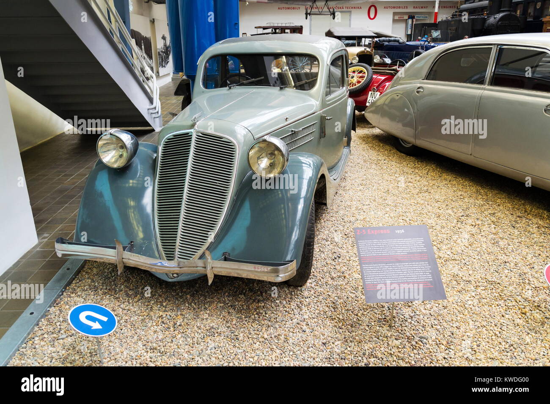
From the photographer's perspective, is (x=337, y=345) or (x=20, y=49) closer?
(x=337, y=345)

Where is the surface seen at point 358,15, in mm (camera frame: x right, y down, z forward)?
(4900, -10924, 23672)

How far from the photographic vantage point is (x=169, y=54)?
1634 centimetres

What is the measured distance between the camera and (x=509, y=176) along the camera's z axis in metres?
4.19

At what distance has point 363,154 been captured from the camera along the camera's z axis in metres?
6.09

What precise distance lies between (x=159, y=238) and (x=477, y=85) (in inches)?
149

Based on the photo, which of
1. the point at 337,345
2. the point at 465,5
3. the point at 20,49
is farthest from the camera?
the point at 465,5

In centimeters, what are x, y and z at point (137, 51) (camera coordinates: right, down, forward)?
(-244, -267, 720)

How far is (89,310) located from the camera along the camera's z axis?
2125 mm

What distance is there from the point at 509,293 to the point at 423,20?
968 inches

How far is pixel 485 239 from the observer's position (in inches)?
142

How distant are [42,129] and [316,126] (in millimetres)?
5635

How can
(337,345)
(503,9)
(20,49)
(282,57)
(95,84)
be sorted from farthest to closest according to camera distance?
(503,9)
(95,84)
(20,49)
(282,57)
(337,345)

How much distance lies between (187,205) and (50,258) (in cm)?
149

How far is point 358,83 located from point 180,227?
20.2 feet

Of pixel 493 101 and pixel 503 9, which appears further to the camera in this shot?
pixel 503 9

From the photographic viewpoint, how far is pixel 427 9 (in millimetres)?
23391

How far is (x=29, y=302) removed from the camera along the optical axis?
2795 millimetres

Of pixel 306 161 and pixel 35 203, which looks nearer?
pixel 306 161

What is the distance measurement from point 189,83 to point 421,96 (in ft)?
12.0

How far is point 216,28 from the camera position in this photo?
8297 mm

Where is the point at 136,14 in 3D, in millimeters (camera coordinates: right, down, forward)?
(-4255, -5758, 12422)

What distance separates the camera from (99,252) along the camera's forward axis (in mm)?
2520
